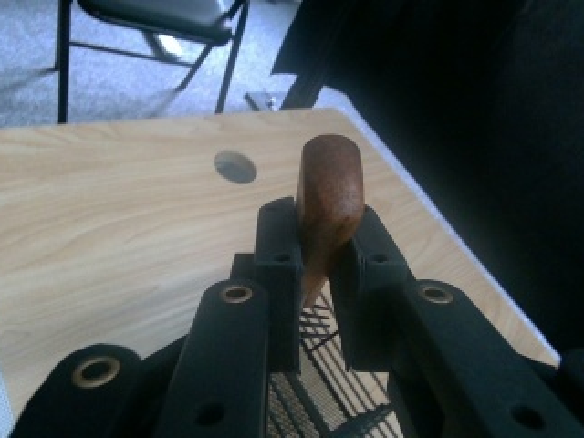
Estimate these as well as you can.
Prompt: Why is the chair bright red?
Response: It isn't; the chair is dark.

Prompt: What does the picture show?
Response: A black gripper holds a reddish-brown wooden object above a pale woodgrain tabletop.

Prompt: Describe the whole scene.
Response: Black gripper jaws hold a smooth brown wooden piece over a light woodgrain table with a round hole in it. A dark, lattice-like object lies beneath the jaws. Behind the table are a dark metal-legged chair on a grey-blue floor and a large black area at the right.

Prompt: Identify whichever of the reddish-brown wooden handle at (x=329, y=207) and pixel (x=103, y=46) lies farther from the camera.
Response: pixel (x=103, y=46)

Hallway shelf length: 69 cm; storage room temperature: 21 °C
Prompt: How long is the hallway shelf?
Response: 69 cm

